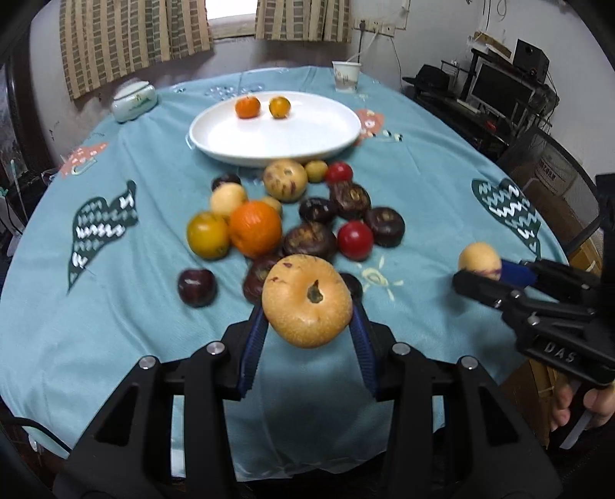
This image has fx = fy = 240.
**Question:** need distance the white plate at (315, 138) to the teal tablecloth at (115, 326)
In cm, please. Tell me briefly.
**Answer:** Looks like 34.0 cm.

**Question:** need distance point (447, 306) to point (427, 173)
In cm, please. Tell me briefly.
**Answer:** Looks like 20.2 cm.

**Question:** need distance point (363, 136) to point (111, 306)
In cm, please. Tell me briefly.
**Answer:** Looks like 41.0 cm.

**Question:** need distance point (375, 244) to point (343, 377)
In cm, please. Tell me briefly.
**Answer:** Looks like 12.4 cm.

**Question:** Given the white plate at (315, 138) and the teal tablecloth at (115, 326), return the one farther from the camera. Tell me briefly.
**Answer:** That would be the white plate.

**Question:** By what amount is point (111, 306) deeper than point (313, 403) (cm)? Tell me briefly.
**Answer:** Approximately 2.7 cm.

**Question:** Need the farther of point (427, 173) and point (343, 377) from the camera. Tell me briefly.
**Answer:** Point (427, 173).

